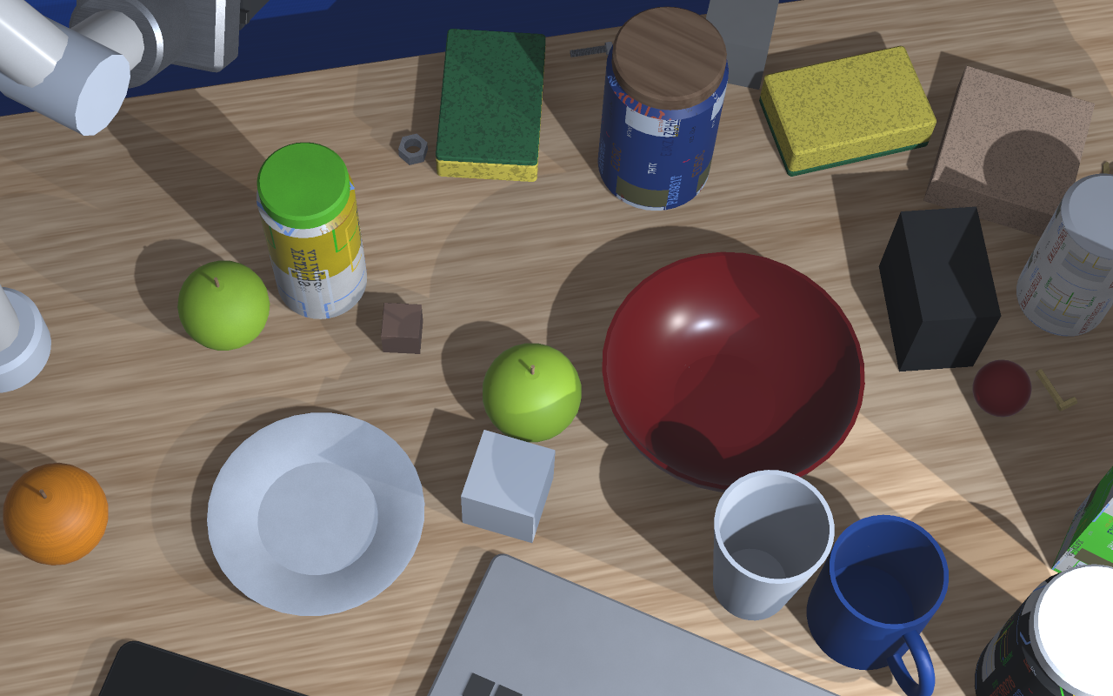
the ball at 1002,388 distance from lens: 4 feet.
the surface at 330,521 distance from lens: 4 feet.
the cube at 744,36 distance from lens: 4 feet.
